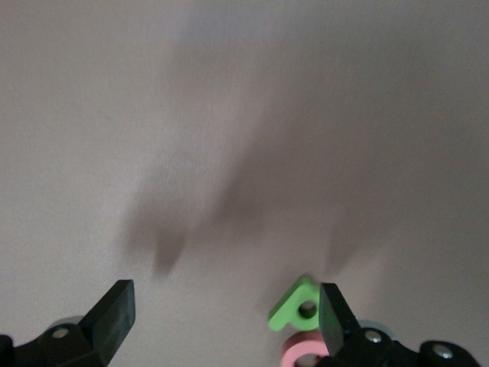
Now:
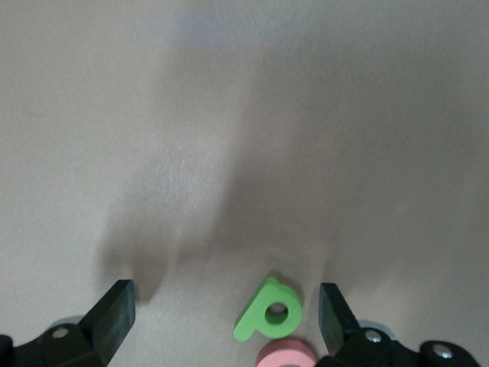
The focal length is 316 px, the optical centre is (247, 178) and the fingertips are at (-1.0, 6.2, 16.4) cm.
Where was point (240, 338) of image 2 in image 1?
[274, 329]
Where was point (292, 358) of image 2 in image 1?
[316, 348]
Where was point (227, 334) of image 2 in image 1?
[260, 323]
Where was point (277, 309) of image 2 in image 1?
[307, 306]
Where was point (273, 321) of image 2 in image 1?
[303, 316]
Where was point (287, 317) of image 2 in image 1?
[315, 314]
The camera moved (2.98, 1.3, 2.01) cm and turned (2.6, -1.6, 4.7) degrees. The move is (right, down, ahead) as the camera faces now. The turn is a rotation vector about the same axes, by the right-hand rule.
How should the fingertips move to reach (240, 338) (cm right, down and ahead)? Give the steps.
Match in image 1: (274, 329)
Lens distortion: small
With the camera's turn undone = (274, 329) rotated by (-2.6, 1.6, -4.7) degrees = (297, 344)
Parallax in x = 297 - 240 = 57 px
Pixels from centre = 297 - 247 = 50 px
Depth = (focal length · move right - pixels from centre · move ahead) / parallax = (316 · 2.98 - 50 · 2.01) / 57 = (941.68 - 100.5) / 57 = 841.18 / 57 = 14.8 cm
Right of the camera = (x - centre x) · depth / focal length = (240 - 247) · 14.8 / 316 = -0.3 cm
Down from the camera = (y - centre y) · depth / focal length = (338 - 178) · 14.8 / 316 = 7.5 cm
Offset = (right, down, depth) - fingertips = (-0.3, 7.5, 14.8) - (-1.0, 6.2, 16.4) = (0.7, 1.3, -1.6) cm
Between the fingers? maybe
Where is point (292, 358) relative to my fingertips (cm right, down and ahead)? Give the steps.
Match in image 1: (316, 348)
Lens distortion: small
With the camera's turn undone = (316, 348) rotated by (-2.6, 1.6, -4.7) degrees = (342, 361)
Parallax in x = 342 - 292 = 50 px
Pixels from centre = 342 - 247 = 95 px
Depth = (focal length · move right - pixels from centre · move ahead) / parallax = (316 · 2.98 - 95 · 2.01) / 50 = (941.68 - 190.95) / 50 = 750.73 / 50 = 15.0 cm
Right of the camera = (x - centre x) · depth / focal length = (292 - 247) · 15.0 / 316 = 2.1 cm
Down from the camera = (y - centre y) · depth / focal length = (358 - 178) · 15.0 / 316 = 8.5 cm
Offset = (right, down, depth) - fingertips = (2.1, 8.5, 15.0) - (-1.0, 6.2, 16.4) = (3.1, 2.3, -1.4) cm
Between the fingers? no
